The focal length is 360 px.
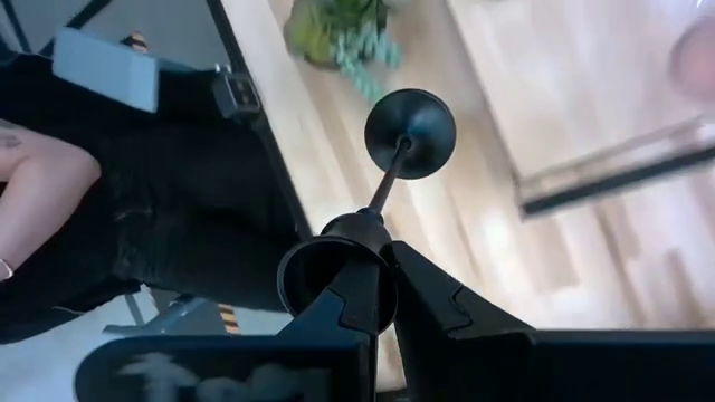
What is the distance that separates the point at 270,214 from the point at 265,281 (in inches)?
5.97

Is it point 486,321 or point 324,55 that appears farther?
point 324,55

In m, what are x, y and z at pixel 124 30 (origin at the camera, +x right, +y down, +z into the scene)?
(-1.048, -0.782, 1.644)

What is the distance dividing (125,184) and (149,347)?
0.824 metres

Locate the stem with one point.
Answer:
(384,183)

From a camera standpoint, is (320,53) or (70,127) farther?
(70,127)

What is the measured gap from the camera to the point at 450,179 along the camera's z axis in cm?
40.4

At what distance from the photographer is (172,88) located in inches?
31.50

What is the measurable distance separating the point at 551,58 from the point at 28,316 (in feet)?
3.259

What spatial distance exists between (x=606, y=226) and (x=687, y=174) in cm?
7.8

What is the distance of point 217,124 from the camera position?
0.776 m

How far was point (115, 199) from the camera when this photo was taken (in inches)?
28.32

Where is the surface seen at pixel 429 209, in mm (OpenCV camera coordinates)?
(86, 8, 419)

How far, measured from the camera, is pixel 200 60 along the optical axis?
1.492m

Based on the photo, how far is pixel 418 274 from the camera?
0.083m

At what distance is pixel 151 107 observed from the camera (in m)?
0.621

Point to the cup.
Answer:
(360,232)

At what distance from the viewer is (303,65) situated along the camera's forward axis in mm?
445

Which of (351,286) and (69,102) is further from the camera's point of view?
(69,102)
